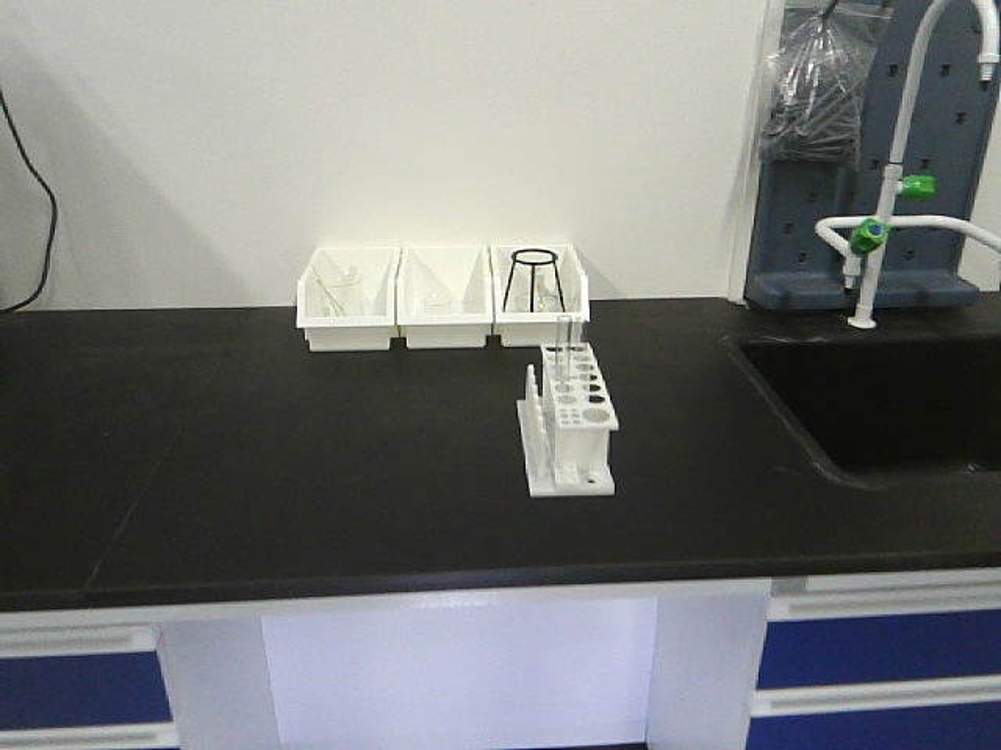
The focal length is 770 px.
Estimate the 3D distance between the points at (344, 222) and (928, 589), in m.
1.055
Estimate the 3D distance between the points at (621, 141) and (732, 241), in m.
0.284
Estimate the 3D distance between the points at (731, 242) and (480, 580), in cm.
90.0
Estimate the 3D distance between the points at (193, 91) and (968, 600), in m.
1.345
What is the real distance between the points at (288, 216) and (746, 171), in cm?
82.9
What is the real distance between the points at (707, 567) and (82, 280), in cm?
121.1
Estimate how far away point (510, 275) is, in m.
1.424
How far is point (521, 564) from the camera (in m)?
0.798
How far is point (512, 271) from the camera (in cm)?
142.2
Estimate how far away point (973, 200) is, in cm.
141.8
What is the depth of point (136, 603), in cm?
82.0
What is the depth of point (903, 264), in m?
1.450
